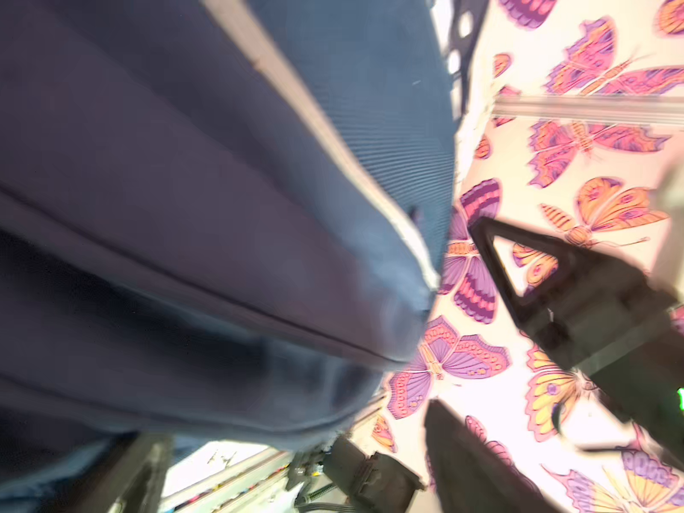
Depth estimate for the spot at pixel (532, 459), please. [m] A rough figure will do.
0.62 metres.
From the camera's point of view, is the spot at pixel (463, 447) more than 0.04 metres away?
yes
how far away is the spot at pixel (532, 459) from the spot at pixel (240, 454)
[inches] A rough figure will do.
Around 24 inches, point to point.
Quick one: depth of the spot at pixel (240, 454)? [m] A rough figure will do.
About 0.29 metres.
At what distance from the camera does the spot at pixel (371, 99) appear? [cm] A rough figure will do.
The spot at pixel (371, 99) sits about 11 centimetres away.
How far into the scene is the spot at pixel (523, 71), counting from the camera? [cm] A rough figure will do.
Its depth is about 67 centimetres.
